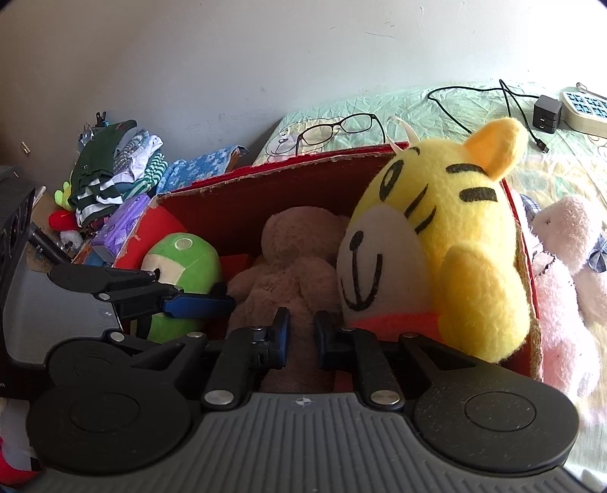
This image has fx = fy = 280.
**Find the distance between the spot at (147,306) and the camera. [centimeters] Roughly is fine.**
16 centimeters

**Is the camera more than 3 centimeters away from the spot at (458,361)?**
yes

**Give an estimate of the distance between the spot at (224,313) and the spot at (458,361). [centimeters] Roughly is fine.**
17 centimeters

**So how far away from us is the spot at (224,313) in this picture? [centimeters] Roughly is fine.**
20 centimeters

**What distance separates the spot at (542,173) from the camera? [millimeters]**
250 millimeters

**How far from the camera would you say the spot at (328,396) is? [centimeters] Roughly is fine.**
6 centimeters

